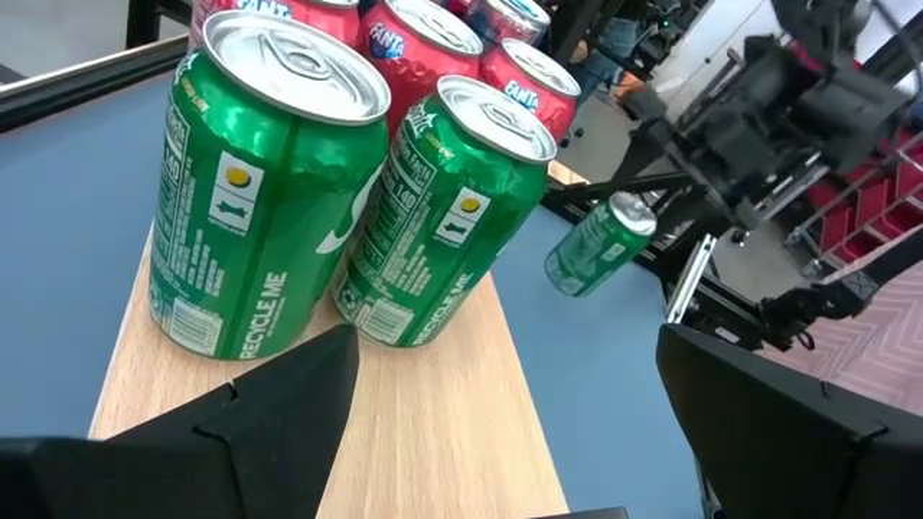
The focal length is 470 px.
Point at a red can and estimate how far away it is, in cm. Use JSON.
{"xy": [521, 71], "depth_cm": 25.4}
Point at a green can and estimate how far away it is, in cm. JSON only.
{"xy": [610, 237], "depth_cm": 49.2}
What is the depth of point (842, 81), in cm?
39.8
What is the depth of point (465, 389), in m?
0.28
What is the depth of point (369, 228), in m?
0.21
